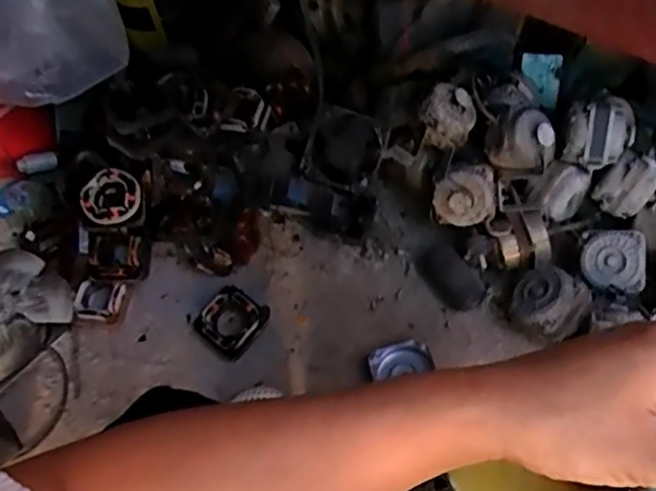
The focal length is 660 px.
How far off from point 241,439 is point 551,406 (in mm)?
133

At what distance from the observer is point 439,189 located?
2.862ft

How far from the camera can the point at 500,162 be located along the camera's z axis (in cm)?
87.3

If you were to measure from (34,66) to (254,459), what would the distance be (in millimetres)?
415

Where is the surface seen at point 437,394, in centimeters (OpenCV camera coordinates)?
(4.7, 6.4, 28.2)

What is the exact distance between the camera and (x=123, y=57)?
621mm

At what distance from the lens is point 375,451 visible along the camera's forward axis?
0.282 m

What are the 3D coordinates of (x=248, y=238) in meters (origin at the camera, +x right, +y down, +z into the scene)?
(-0.114, -0.009, 0.946)

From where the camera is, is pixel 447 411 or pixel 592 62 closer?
pixel 447 411

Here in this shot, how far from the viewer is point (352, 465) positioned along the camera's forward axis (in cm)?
28.4

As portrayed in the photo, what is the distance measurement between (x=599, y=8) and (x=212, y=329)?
0.658m

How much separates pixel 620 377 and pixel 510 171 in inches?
25.30

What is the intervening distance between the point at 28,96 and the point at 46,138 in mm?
514

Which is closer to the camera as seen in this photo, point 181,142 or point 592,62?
point 181,142

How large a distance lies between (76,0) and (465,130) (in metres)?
0.560

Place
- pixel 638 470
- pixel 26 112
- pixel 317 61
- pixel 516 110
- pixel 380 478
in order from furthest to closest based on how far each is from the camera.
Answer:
pixel 317 61
pixel 26 112
pixel 516 110
pixel 380 478
pixel 638 470

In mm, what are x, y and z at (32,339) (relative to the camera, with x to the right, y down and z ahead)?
(-381, 121, 852)

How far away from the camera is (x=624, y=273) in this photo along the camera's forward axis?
846mm

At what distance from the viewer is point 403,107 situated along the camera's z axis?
97.9 cm

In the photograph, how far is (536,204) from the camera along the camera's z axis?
0.909 meters

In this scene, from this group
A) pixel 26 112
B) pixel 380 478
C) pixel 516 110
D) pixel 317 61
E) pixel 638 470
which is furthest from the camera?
pixel 317 61

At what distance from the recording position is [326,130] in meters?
0.953

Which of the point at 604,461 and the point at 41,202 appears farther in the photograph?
the point at 41,202
